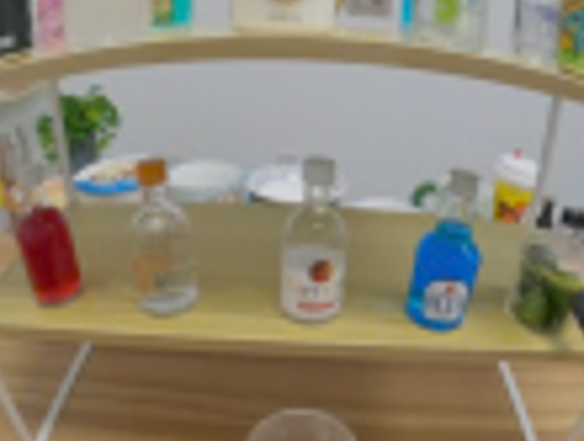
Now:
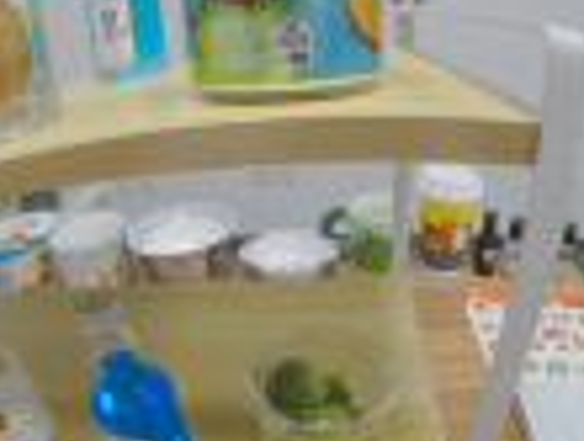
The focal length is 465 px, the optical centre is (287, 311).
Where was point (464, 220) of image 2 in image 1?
[532, 203]
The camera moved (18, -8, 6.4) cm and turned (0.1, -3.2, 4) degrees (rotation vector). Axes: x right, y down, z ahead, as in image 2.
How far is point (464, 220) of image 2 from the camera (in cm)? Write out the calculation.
In image 1: (532, 203)
Lens distortion: too large to triangulate
Estimated depth ≈ 56.1 cm
